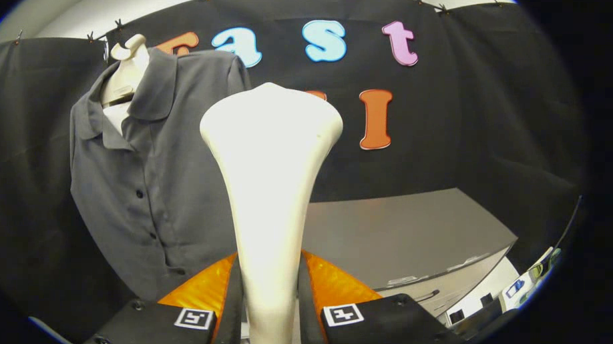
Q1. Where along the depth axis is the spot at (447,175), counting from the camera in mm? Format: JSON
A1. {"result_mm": 1151}

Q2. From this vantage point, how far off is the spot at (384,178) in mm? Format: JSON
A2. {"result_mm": 1105}

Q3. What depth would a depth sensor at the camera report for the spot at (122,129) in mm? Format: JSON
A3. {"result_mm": 244}

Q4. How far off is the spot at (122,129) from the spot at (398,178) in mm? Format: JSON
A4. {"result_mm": 1199}

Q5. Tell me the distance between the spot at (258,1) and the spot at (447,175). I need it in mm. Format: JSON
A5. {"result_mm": 1528}

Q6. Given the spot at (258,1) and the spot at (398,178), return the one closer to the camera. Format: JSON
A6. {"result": "spot at (258,1)"}

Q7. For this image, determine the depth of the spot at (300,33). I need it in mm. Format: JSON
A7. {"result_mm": 767}

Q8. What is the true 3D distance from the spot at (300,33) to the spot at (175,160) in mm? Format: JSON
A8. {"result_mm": 867}

